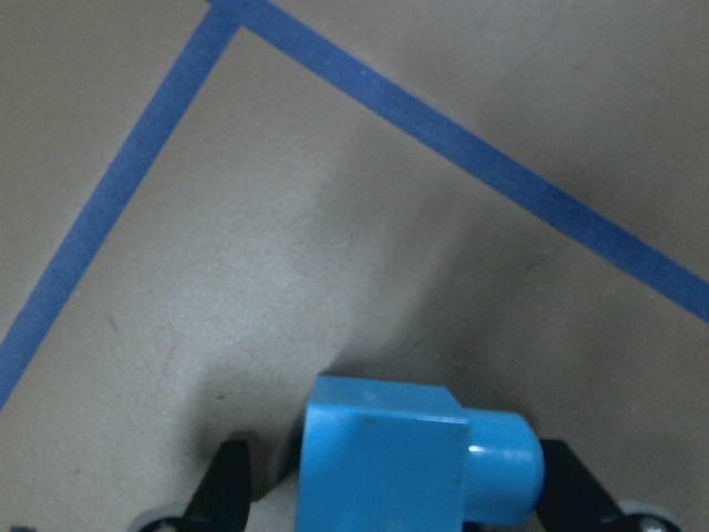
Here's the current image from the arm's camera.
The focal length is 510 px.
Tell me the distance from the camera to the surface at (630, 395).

Roughly 0.15 m.

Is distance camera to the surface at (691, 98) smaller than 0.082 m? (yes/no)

No.

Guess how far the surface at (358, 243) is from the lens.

Roughly 0.15 m.

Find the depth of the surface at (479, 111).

Roughly 0.15 m.

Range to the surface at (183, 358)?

Roughly 0.15 m.

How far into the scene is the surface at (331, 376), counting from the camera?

Roughly 0.15 m.

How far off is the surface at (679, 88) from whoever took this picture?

Roughly 0.15 m.

